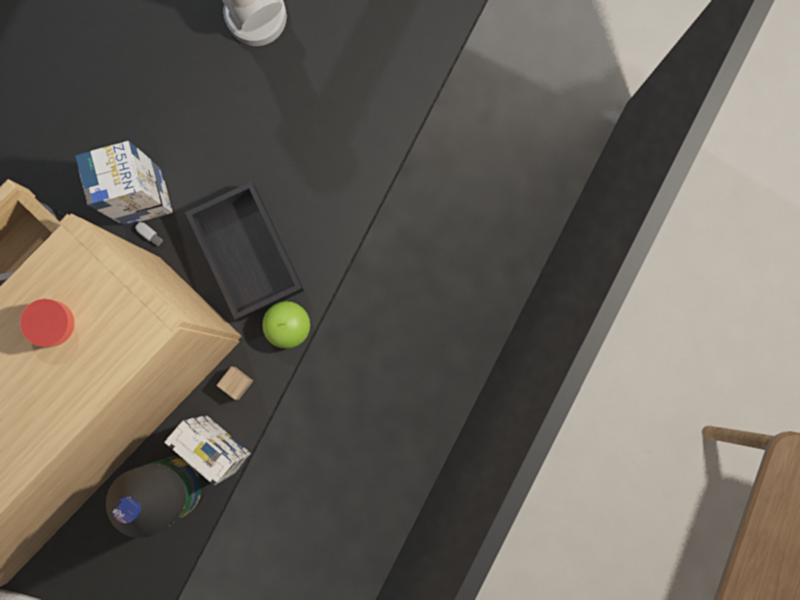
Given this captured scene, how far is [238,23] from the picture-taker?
1613 mm

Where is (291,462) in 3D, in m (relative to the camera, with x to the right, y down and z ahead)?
(-0.224, 0.335, 2.318)

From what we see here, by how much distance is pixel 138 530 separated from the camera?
4.633 feet

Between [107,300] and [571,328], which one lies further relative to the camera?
[571,328]

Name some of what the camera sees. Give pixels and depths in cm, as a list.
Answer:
- cube (235, 383): 164.5 cm
- cylinder (47, 322): 120.4 cm

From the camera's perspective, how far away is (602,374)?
2.330m

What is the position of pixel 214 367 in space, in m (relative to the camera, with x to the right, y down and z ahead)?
(-0.278, 0.101, 1.680)

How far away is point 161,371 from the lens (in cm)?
134.2

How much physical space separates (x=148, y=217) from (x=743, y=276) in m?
1.280

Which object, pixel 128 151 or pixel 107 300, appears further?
pixel 128 151

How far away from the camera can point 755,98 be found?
2370 millimetres

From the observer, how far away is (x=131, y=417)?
142.3 centimetres

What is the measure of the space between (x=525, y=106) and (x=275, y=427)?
0.852m

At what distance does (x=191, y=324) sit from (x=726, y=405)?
1398 mm

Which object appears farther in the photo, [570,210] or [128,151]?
[570,210]

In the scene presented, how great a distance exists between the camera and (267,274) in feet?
5.538

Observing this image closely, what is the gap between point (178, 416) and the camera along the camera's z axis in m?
1.677

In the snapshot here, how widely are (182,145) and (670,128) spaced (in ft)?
2.394
